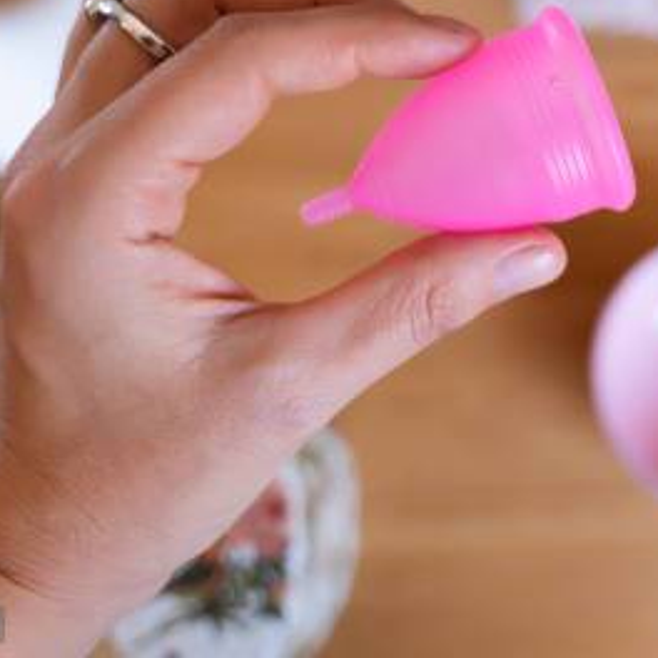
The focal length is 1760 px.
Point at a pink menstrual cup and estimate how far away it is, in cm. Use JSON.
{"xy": [497, 143], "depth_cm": 32.1}
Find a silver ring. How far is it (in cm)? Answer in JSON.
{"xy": [125, 21], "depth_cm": 35.2}
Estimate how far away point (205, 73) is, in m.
0.322
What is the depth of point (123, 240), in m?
0.322
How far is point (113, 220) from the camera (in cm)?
31.9
